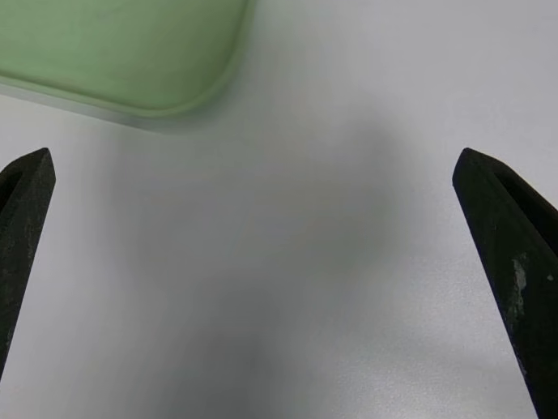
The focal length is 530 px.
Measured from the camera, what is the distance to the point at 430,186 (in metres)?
0.210

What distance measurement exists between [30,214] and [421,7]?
0.176 metres

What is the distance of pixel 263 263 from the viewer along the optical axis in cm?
21.2

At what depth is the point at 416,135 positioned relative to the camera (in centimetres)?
21.2

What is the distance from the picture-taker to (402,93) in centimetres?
21.3

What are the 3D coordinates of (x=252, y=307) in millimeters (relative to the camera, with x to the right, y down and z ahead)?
(-11, 39, 211)

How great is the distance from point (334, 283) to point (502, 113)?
0.090 m

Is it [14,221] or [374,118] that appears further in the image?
[374,118]

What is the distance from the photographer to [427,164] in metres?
0.211

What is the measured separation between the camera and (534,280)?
0.307 feet

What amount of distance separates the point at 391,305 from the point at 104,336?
0.381ft

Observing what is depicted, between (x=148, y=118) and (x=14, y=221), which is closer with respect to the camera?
(x=14, y=221)

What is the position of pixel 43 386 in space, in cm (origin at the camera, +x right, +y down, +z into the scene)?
(-10.1, 7.6, 21.5)

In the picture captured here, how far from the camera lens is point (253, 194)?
0.214 metres

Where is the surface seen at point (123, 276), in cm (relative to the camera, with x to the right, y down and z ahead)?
(-6.6, 2.8, 21.6)

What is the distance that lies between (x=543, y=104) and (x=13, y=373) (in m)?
0.240

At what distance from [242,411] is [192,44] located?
0.151 meters

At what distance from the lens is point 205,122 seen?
0.714 ft

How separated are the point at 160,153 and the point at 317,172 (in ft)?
0.215

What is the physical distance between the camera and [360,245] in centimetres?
21.0
